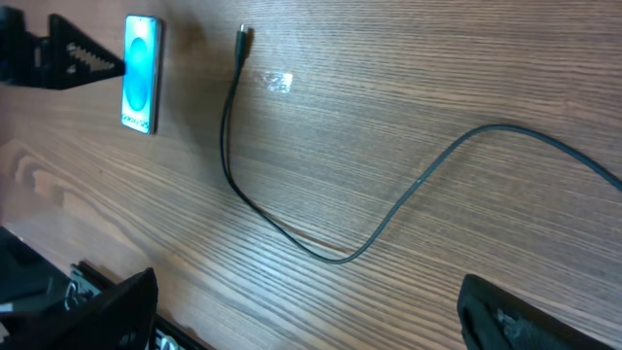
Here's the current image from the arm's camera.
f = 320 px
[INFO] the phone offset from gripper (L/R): 20.7 centimeters to the left.
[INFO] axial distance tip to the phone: 35.6 centimeters.
